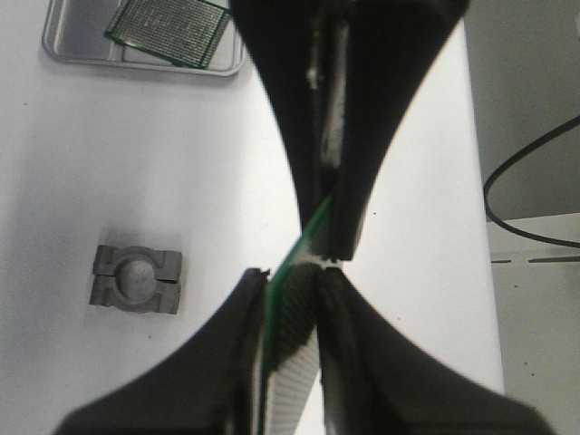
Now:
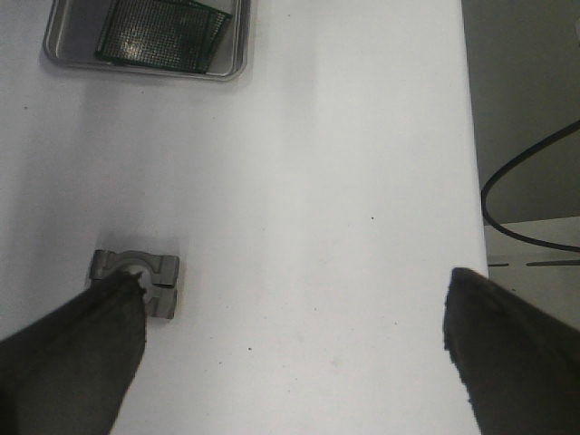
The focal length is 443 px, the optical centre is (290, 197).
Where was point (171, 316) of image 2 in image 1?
[175, 312]
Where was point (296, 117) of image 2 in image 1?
hidden
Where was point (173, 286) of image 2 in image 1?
[176, 282]
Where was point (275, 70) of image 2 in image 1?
hidden
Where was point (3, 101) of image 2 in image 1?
[2, 98]
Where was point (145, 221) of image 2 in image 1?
[147, 217]
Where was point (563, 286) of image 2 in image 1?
[565, 282]
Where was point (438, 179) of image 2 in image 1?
[441, 173]
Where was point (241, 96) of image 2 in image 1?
[242, 91]
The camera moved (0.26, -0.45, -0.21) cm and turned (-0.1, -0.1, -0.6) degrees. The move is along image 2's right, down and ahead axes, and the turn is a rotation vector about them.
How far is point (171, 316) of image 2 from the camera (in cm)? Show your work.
Match in image 1: (175, 312)
Lens distortion: small
Corrected for the turn = (175, 312) rotated by (0.1, 0.1, 0.6) degrees = (175, 310)
Shift in y = 310 − 316 = -6 px, too small to triangulate
Estimated depth ≈ 27.8 cm
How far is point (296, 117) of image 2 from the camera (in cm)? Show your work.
Match in image 1: hidden, so can't triangulate
Estimated depth ≈ 33.2 cm
